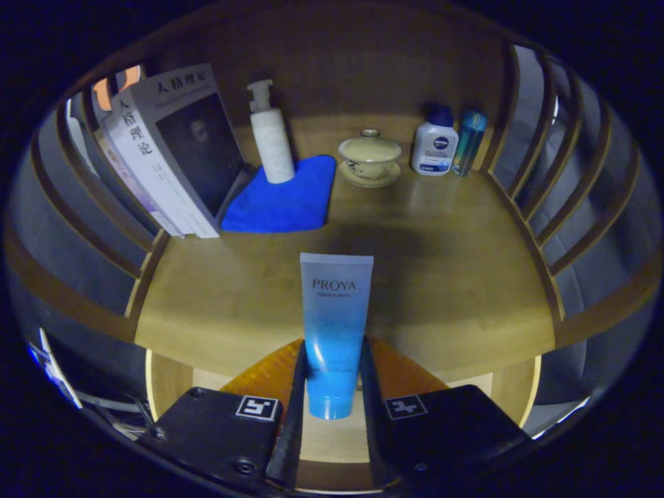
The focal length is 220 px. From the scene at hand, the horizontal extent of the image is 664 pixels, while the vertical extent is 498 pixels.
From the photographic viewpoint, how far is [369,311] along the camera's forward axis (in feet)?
0.628

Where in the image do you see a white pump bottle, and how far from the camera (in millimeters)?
[270, 135], 246 millimeters

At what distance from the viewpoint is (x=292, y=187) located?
29.0 cm

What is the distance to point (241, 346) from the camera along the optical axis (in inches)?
7.00

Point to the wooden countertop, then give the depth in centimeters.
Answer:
[441,277], 20.4 centimeters

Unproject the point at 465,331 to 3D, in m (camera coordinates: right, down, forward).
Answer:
(0.124, 0.087, 0.165)

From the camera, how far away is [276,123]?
0.236 m

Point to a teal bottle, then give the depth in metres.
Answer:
[469, 142], 0.252 metres

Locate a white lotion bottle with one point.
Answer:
(434, 145)

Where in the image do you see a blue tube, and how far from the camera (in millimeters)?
[334,325], 119 millimeters

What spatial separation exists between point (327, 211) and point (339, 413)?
24.5cm

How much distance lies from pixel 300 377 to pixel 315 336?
31 millimetres

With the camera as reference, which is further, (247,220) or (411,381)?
(247,220)

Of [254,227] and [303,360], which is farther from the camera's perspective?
[254,227]

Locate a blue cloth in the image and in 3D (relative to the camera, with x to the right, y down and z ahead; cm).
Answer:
(282, 197), at (-6.4, -7.7, 27.8)

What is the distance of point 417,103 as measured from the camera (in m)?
0.225

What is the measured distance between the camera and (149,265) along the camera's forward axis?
0.769 ft

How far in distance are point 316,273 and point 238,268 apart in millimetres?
153

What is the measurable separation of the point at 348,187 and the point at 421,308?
0.209 metres

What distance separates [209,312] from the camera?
202 mm

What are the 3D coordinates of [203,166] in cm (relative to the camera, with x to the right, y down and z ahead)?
(-15.9, -11.8, 22.4)

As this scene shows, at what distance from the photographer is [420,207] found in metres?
0.269

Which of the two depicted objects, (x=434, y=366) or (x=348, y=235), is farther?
(x=348, y=235)
